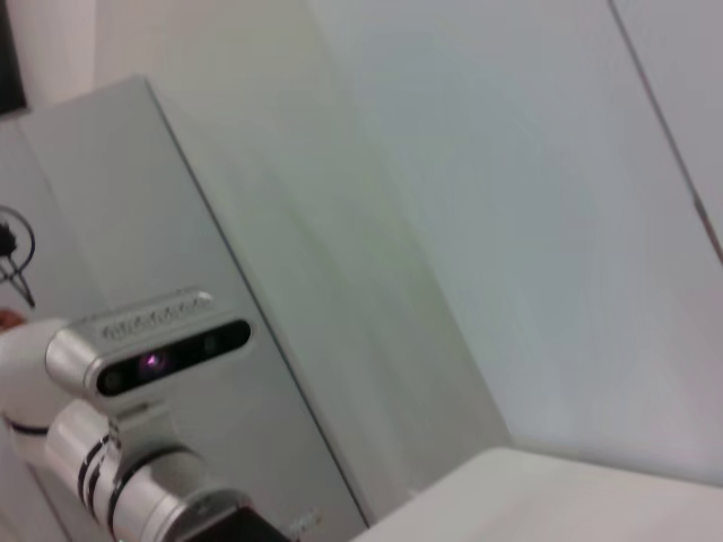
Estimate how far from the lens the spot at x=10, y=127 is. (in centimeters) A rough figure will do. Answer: 147 cm
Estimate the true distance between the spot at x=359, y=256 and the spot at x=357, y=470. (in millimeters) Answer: 753 mm
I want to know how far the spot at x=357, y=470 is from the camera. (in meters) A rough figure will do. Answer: 1.72 m
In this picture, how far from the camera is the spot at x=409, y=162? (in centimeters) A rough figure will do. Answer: 72 cm
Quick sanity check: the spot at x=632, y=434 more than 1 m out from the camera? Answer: no
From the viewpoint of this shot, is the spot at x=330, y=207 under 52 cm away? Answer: no
